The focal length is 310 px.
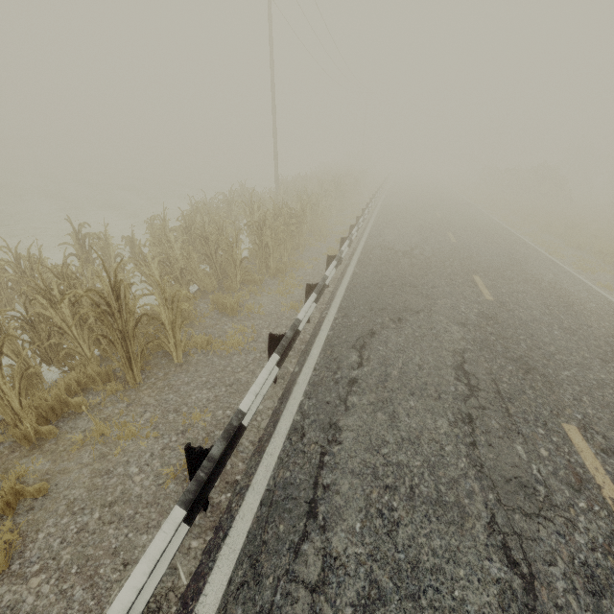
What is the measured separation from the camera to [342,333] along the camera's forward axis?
19.7ft

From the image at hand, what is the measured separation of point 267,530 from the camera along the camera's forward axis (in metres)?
2.86

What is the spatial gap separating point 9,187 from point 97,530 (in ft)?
98.5

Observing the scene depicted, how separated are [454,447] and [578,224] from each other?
2061 cm

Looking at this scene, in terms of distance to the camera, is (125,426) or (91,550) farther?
(125,426)

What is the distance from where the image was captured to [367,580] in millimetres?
2525

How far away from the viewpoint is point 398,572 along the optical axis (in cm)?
258

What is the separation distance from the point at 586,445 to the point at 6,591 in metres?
6.10

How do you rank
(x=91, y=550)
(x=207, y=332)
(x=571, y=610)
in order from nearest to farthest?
(x=571, y=610) < (x=91, y=550) < (x=207, y=332)

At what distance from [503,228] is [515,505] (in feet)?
55.5

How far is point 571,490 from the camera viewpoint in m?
3.28

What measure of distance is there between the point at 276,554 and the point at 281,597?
299 millimetres

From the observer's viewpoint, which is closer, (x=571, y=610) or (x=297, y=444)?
(x=571, y=610)

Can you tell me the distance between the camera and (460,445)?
3727 mm

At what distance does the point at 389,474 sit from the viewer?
3.37 meters

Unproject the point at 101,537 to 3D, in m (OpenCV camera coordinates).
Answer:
(-1.92, 2.15, 2.87)

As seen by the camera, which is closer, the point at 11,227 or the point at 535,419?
the point at 535,419

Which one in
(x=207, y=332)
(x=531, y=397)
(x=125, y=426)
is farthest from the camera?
(x=207, y=332)

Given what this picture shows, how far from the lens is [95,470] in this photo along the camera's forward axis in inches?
135

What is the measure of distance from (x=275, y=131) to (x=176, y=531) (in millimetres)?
20742

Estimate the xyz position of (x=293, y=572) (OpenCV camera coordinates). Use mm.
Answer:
(-116, 2221, 2570)

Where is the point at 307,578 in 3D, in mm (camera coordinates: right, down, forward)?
(4, 2241, 2529)
